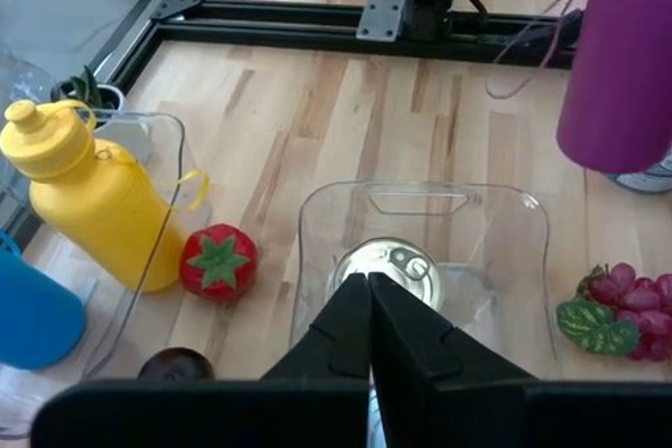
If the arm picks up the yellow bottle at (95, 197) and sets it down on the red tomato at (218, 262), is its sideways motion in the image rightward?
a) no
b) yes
b) yes

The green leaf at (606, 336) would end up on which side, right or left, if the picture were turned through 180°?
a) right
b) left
b) left

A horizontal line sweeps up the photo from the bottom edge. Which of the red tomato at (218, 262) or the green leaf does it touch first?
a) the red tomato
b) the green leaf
b) the green leaf

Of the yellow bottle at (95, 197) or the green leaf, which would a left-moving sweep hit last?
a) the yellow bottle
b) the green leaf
a) the yellow bottle

